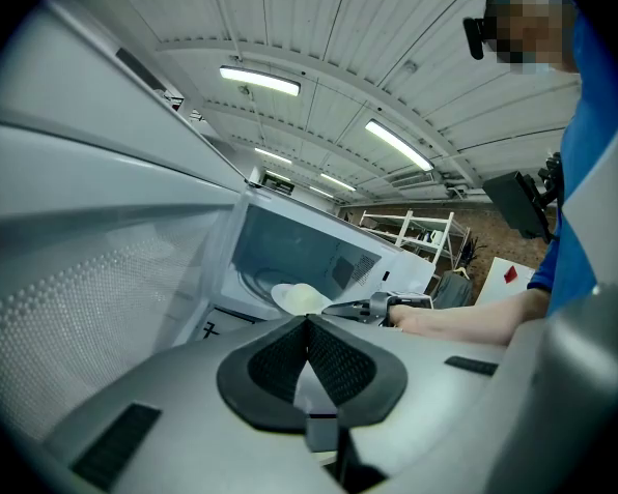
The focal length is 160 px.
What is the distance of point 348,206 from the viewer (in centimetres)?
500.4

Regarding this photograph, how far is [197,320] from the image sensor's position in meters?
0.183

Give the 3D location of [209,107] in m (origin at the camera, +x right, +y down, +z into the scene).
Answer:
(-2.508, -3.567, 2.669)

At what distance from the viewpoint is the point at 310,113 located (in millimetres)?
2465

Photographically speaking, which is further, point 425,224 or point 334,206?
point 334,206

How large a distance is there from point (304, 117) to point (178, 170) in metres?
3.729

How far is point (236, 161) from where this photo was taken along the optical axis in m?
4.325

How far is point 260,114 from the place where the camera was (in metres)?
2.921

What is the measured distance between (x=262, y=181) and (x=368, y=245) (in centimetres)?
516.5

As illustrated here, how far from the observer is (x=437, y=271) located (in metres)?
2.497

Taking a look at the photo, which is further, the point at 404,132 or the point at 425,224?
the point at 425,224

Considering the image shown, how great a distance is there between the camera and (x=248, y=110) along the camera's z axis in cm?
283.1

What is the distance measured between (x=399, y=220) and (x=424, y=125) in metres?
2.181

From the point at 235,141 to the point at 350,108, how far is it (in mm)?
3878

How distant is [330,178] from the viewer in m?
4.479

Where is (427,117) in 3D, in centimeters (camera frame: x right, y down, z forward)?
(168.4, -178.9, 146.2)

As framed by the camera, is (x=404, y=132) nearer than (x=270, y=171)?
Yes
